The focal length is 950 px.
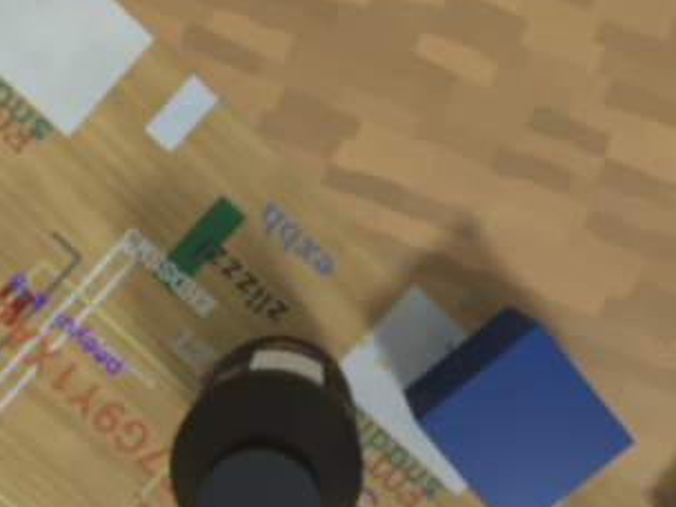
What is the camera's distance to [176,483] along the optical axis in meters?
0.251

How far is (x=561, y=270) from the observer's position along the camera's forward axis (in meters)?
0.331

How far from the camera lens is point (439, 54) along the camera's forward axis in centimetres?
32.6

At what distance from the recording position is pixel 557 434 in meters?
0.285

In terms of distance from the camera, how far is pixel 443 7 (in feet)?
1.068

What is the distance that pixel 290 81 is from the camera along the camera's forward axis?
326mm

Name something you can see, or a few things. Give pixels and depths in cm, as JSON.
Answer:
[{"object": "bottle", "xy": [270, 454], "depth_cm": 22.1}, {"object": "block", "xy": [514, 419], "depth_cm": 28.4}]
